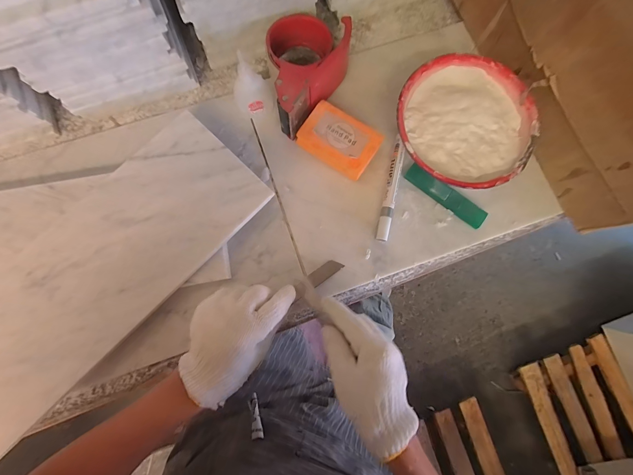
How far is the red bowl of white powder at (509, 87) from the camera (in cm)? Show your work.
Edge pixels: (397, 122), (539, 123)
Real span parallel to the image plane ≈ 18.0 cm
Span in pixels = sqrt((539 - 397)^2 + (123 - 122)^2) = 142 px
Focal length ≈ 270 px
Depth = focal length * real span / span in pixels = 270 * 18.0 / 142 = 34.2 cm
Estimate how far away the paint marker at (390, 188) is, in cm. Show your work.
Edge pixels: (400, 137), (380, 241)
Real span parallel to the image plane ≈ 13.7 cm
Span in pixels = sqrt((400 - 380)^2 + (241 - 137)^2) = 106 px
Depth = focal length * real span / span in pixels = 270 * 13.7 / 106 = 34.9 cm
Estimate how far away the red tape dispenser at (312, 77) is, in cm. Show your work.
Edge pixels: (292, 14), (292, 140)
Real span parallel to the image plane ≈ 15.9 cm
Span in pixels = 140 - 14 = 126 px
Depth = focal length * real span / span in pixels = 270 * 15.9 / 126 = 34.1 cm
